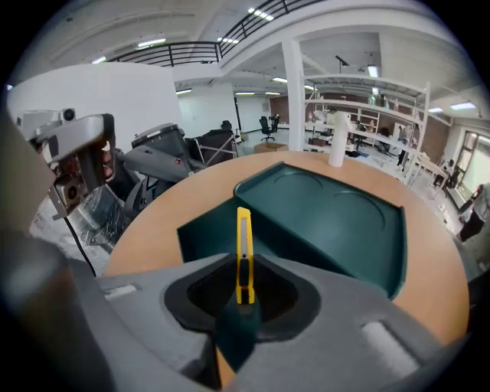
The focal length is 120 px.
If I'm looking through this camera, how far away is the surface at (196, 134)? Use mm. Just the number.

3824

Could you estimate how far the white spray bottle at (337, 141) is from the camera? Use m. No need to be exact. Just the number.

0.32

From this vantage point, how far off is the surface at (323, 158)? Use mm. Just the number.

448

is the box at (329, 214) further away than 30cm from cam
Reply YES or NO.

NO.

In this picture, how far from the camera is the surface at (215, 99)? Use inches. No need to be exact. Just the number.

140

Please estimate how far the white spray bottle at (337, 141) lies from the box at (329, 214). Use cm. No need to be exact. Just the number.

35

